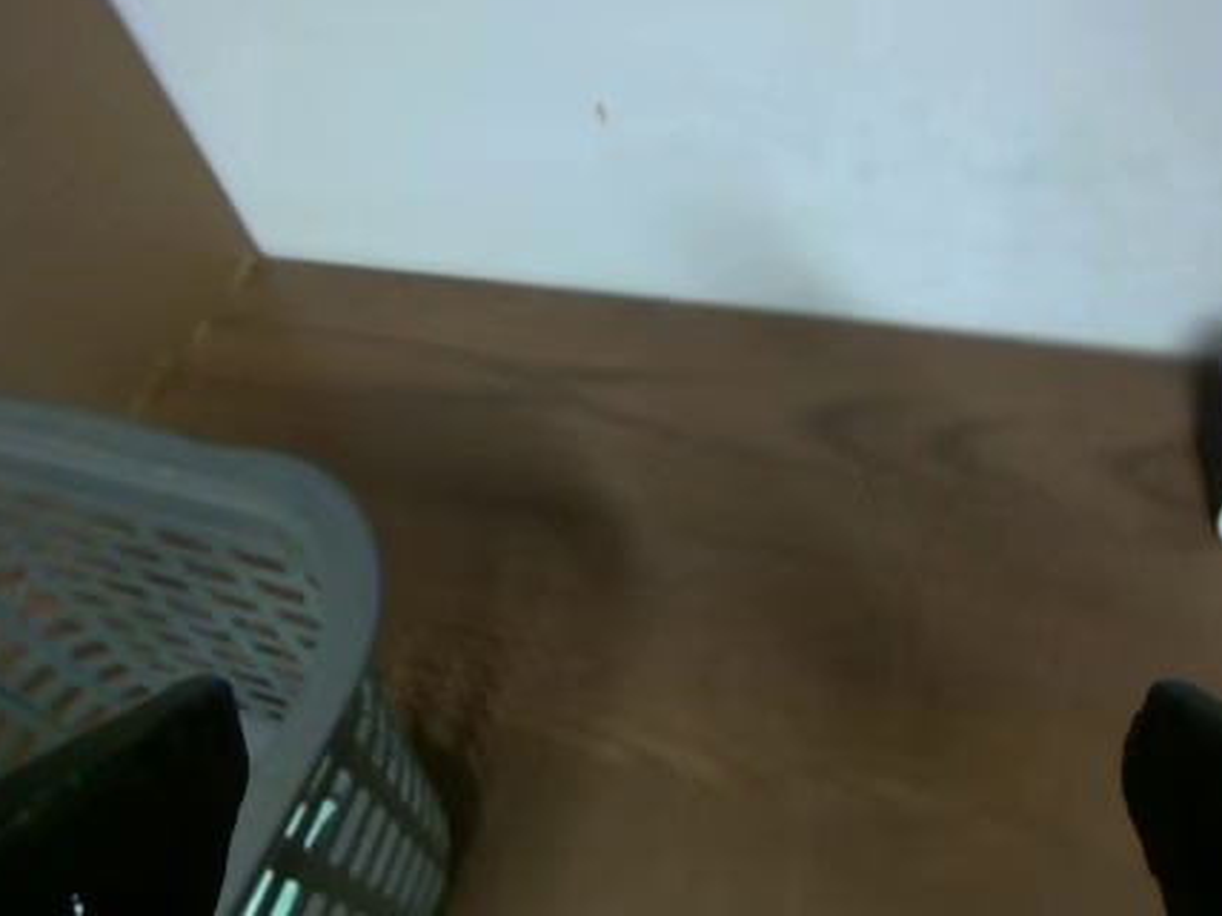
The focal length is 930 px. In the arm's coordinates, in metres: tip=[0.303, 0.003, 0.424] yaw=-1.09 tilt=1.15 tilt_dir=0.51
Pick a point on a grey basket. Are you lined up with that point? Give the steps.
Grey basket: pixel (24, 559)
Where the gripper would land, going straight down: below the image
Error right in the image ≈ -0.319 m
Error up in the image ≈ 0.178 m
Image right, in the arm's axes = (cos(yaw), sin(yaw)) = (cos(-1.09), sin(-1.09)) = (0.462, -0.887)
Image up, in the arm's axes = (-sin(yaw), cos(yaw)) = (0.887, 0.462)
Move = error right × image right + error up × image up = -0.319 × (0.462, -0.887) + 0.178 × (0.887, 0.462) = (0.011, 0.365) m
New position = tip + move = (0.303, 0.003) + (0.011, 0.365) = (0.314, 0.368) m
Distance to move = √(0.011² + 0.365²) = 0.365 m
Lined up (within 0.02 m)? 0.365 ≥ 0.02, so no
